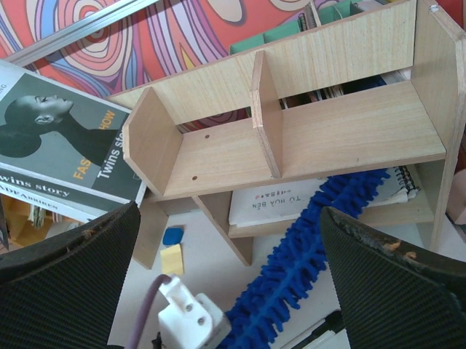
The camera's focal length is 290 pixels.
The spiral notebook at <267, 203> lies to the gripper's right.
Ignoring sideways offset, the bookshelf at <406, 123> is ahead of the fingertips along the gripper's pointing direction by 20 centimetres.
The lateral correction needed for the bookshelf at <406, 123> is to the right.
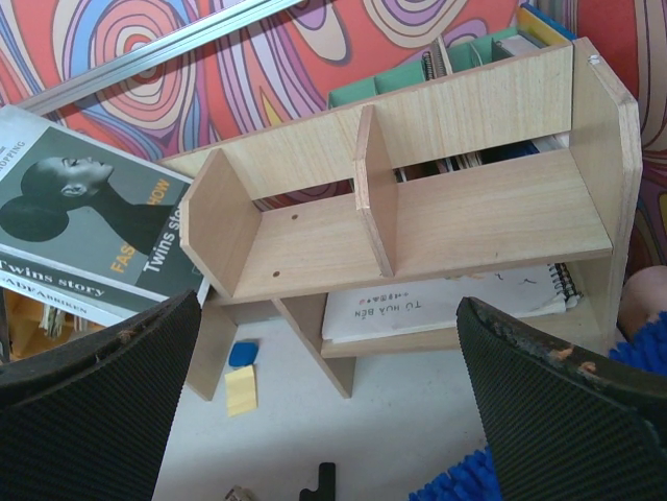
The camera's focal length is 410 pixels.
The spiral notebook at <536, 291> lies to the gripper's right.
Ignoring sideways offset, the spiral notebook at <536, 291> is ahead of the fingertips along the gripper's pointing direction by 18 centimetres.
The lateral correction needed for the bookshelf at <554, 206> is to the right.
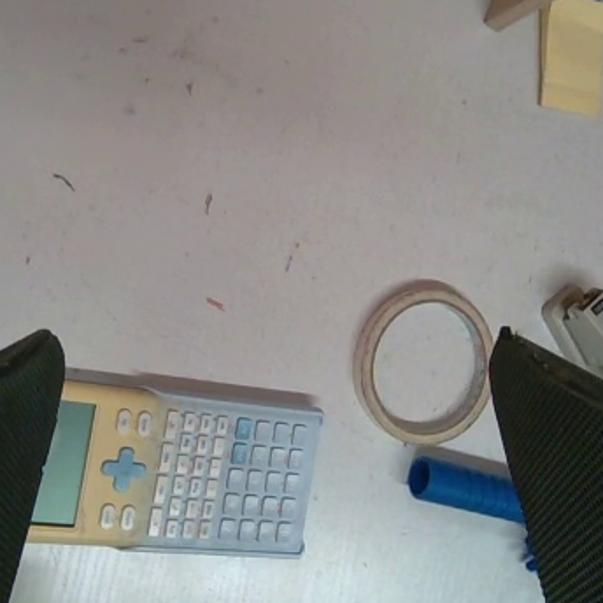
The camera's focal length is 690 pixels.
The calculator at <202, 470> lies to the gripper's left.
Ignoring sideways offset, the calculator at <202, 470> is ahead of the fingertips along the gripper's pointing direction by 6 centimetres.
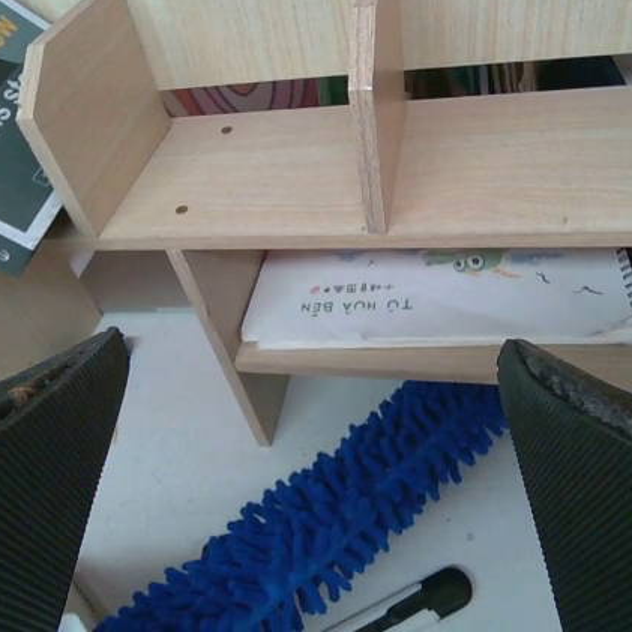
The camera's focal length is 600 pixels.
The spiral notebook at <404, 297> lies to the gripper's right.
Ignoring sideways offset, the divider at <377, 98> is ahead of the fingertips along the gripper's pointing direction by 17 centimetres.
